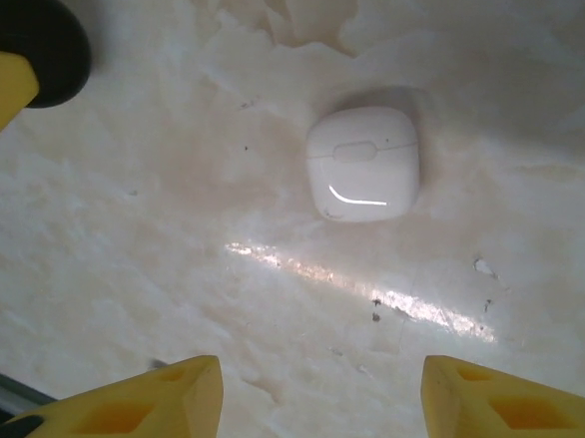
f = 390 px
in gripper frame, up/down to the closed white charging case near x=362, y=163? A rough figure will do.
=> 3 cm up
Measured only along the gripper's pointing direction, how far away from the fingertips is the closed white charging case near x=362, y=163? A rough figure will do.
=> 8 cm
